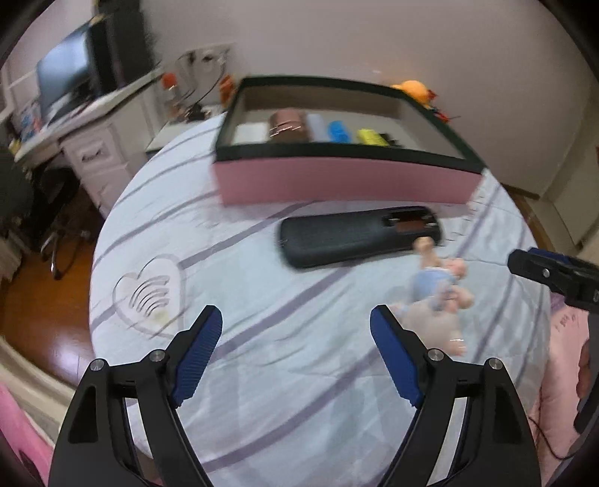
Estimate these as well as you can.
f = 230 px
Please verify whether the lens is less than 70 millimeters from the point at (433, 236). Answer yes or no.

No.

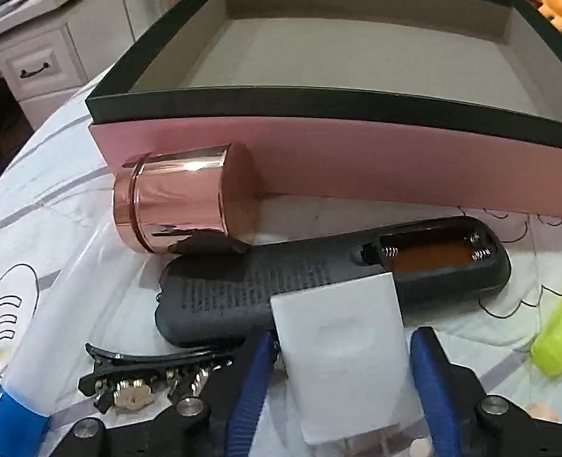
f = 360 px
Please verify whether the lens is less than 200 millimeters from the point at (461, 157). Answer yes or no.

Yes.

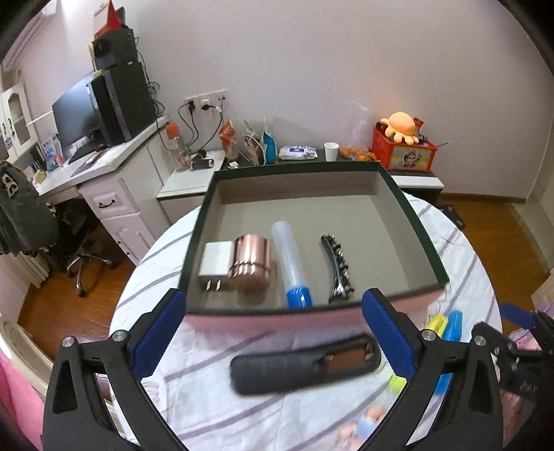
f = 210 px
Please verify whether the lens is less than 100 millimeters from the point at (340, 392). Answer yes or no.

No.

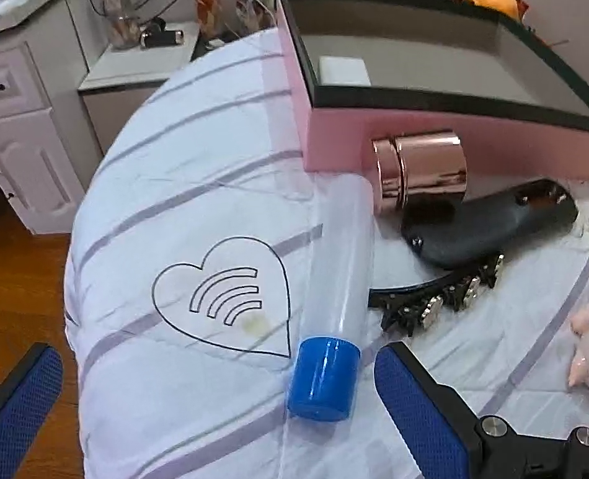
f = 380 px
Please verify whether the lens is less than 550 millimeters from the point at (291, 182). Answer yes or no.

Yes.

